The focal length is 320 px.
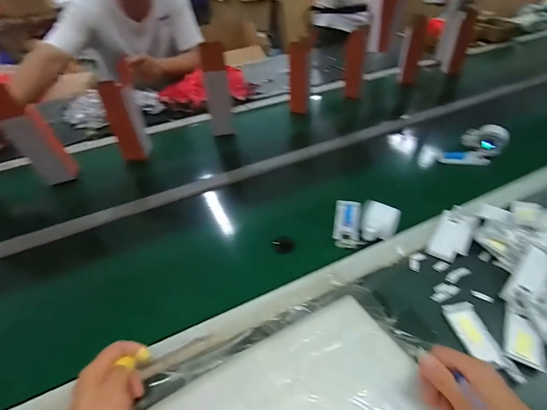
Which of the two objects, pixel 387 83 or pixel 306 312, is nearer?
pixel 306 312

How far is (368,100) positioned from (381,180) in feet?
1.64

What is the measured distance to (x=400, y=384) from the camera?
38.5 cm

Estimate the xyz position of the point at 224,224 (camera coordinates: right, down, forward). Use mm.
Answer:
(-129, 50, 827)

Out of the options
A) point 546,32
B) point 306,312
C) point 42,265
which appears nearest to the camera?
point 306,312

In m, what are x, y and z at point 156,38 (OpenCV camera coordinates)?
(-0.458, -0.652, 1.245)

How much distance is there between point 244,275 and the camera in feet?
2.72

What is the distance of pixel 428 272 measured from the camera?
506mm

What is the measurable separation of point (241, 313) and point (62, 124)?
878 mm

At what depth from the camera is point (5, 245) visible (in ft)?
1.97

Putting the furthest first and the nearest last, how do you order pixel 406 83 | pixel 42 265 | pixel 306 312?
pixel 406 83, pixel 42 265, pixel 306 312

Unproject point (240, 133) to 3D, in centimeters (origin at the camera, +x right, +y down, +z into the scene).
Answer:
(-9.5, -20.7, 91.7)

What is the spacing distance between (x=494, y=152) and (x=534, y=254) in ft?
1.10

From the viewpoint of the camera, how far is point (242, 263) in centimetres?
83.2

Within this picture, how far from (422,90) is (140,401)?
1.28 metres

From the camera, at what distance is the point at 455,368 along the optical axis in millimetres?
331

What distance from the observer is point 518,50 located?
1348 millimetres

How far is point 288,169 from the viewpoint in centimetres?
86.3

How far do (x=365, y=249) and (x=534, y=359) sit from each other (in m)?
0.25

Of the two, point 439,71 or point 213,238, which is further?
point 439,71

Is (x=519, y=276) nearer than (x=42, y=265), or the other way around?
(x=519, y=276)

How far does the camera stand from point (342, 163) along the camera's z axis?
2.797ft

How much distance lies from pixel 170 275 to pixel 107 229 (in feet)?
0.59
